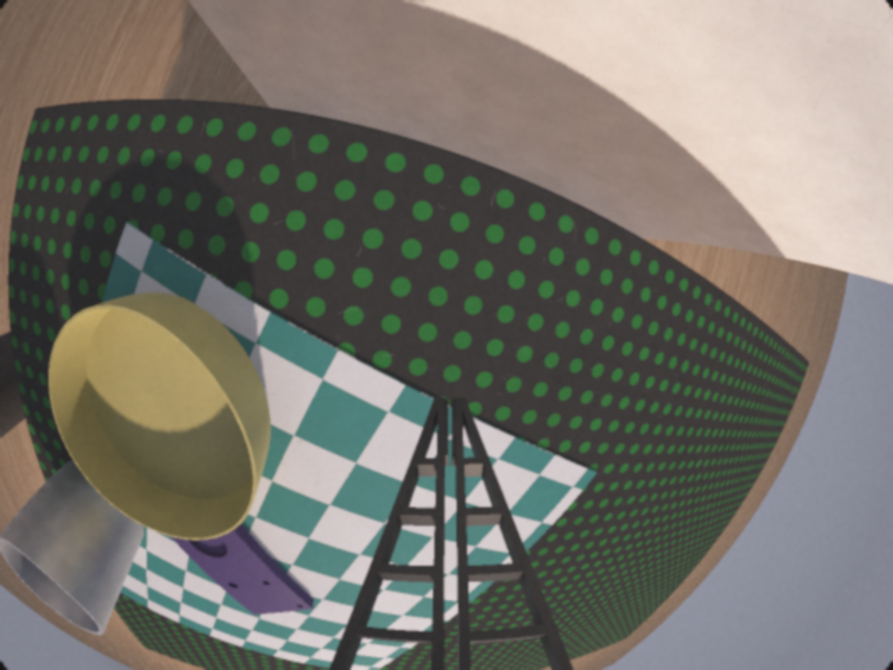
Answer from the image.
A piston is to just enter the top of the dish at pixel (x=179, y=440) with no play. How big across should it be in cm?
14.3 centimeters

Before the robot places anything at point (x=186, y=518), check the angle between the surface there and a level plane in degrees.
89°

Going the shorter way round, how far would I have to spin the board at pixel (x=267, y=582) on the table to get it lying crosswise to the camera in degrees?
74°

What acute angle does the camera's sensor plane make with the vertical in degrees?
69°

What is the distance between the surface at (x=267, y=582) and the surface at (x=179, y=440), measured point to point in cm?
14.8 centimeters

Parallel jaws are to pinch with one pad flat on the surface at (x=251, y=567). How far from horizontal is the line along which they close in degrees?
90°

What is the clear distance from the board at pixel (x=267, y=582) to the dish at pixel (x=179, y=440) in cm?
0.9 centimeters

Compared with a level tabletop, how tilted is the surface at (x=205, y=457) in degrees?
0°

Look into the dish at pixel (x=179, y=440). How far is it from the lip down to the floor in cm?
3.7 centimeters

